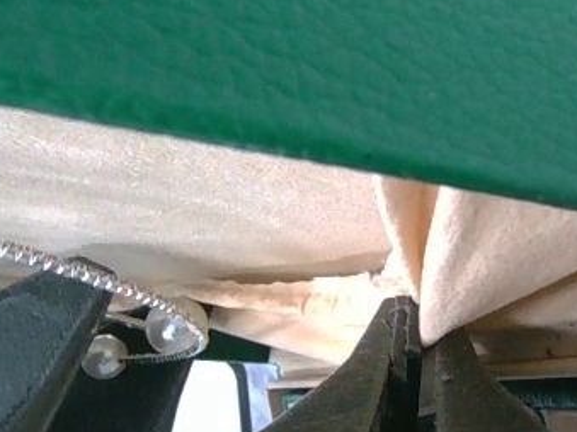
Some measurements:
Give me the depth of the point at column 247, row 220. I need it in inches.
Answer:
6.0 in.
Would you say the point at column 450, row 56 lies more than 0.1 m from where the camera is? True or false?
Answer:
False.
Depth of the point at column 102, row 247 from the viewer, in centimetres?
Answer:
17.8 cm.
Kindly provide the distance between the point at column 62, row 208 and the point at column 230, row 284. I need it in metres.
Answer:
0.052 m.
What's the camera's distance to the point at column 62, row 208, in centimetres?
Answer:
15.5 cm.
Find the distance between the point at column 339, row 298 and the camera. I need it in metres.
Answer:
0.171 m.
